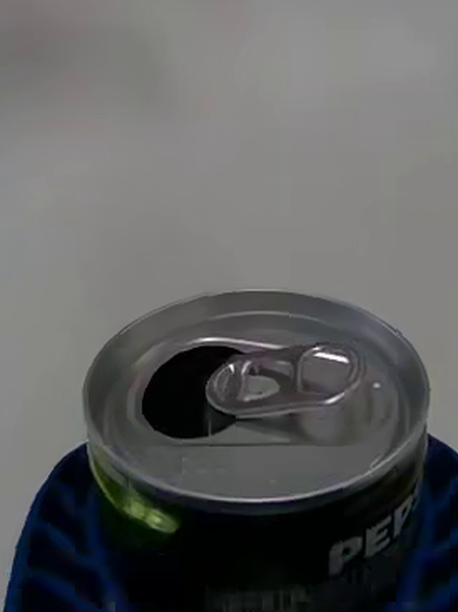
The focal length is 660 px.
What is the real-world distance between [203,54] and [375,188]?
0.648 feet

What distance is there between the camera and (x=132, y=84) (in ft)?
1.355

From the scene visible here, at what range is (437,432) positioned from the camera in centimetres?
21.2

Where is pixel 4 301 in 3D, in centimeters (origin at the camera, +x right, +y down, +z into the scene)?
(-9.1, -0.2, 27.2)

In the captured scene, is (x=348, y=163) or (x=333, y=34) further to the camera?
(x=333, y=34)

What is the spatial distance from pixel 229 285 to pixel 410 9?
1.069 feet

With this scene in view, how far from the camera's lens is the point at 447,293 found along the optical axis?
25.7cm

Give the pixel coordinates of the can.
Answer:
[258, 479]

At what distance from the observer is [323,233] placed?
29.0cm

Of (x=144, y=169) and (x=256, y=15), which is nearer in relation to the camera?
(x=144, y=169)

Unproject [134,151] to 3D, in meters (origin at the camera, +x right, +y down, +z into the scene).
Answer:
(-0.051, -0.084, 0.352)

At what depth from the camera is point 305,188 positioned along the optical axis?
0.316 m

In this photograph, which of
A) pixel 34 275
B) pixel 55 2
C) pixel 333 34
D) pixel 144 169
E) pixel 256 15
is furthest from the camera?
pixel 55 2

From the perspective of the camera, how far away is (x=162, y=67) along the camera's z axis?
1.412 ft

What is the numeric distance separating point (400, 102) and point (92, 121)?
18.1cm

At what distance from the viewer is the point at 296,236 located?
0.948ft

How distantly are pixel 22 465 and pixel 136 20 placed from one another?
393 millimetres

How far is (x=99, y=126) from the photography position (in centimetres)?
37.6
